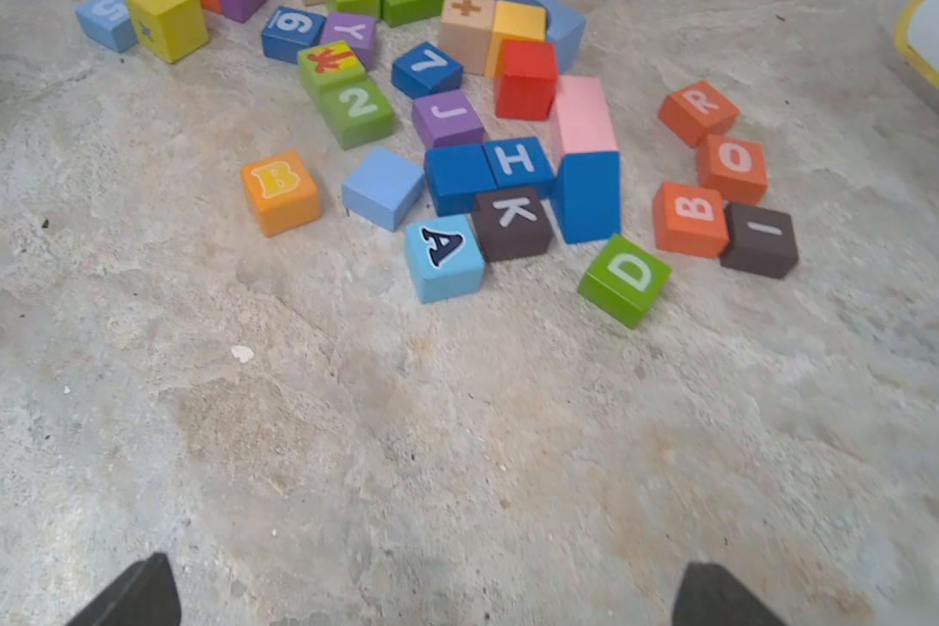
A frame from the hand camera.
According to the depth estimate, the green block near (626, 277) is 10.3 inches from the camera.
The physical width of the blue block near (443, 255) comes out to 1.3 inches.
